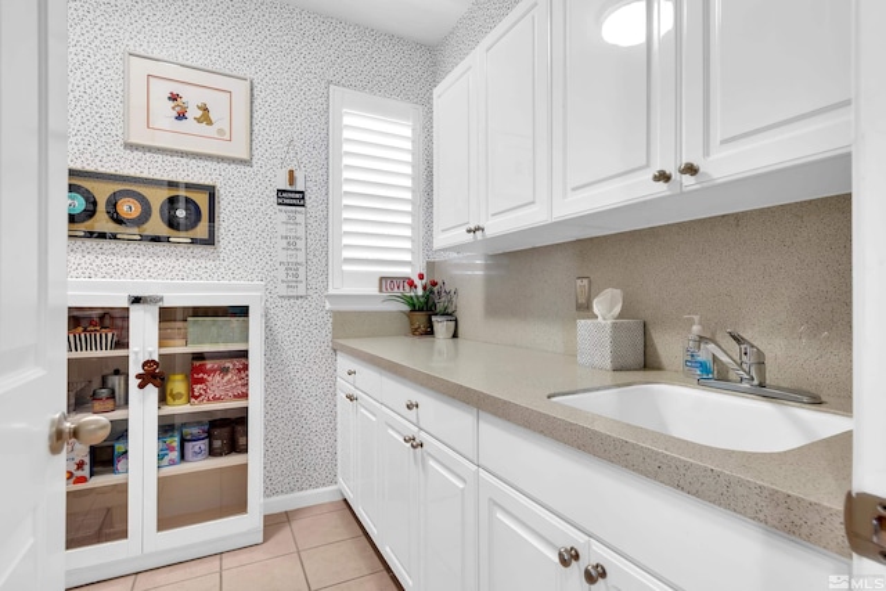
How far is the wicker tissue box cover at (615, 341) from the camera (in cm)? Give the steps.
Opposite edges: (576, 344), (645, 344)
Actual size ≈ 22.3 cm
Apparent size = 645 - 576 = 69 px
Focal length ≈ 420 px
Distance = focal length · actual size / apparent size = 420 · 22.3 / 69 = 135.7 cm
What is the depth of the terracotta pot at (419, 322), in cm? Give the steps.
Opposite edges: (406, 315), (432, 315)
Actual size ≈ 15.7 cm
Apparent size = 432 - 406 = 26 px
Distance = focal length · actual size / apparent size = 420 · 15.7 / 26 = 253.6 cm
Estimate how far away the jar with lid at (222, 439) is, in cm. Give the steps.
Opposite edges: (220, 418), (221, 456)
Actual size ≈ 18.1 cm
Apparent size = √((221 - 220)² + (456 - 418)²) = 38 px
Distance = focal length · actual size / apparent size = 420 · 18.1 / 38 = 200.1 cm
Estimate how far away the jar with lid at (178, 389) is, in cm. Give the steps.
Opposite edges: (177, 373), (177, 405)
Actual size ≈ 14.9 cm
Apparent size = 405 - 373 = 32 px
Distance = focal length · actual size / apparent size = 420 · 14.9 / 32 = 195.6 cm
